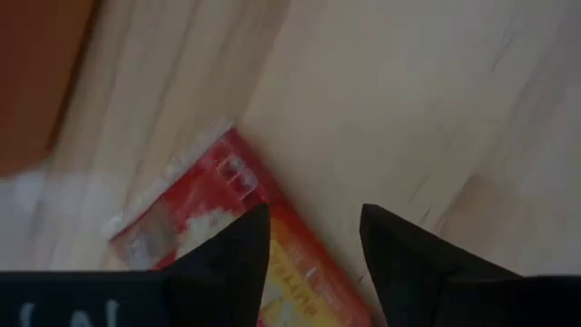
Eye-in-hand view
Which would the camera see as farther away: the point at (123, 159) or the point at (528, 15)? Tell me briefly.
Looks like the point at (123, 159).
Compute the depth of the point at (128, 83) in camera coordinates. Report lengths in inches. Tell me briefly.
7.3 inches.
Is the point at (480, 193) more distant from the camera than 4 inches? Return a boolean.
True
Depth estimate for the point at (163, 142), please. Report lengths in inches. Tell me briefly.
7.3 inches, roughly.
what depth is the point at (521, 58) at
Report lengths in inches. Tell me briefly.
Roughly 4.9 inches from the viewpoint.
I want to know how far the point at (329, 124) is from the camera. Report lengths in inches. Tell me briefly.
I'd estimate 6.1 inches.
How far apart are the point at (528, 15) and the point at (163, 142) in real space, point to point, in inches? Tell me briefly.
Just about 7.8 inches.
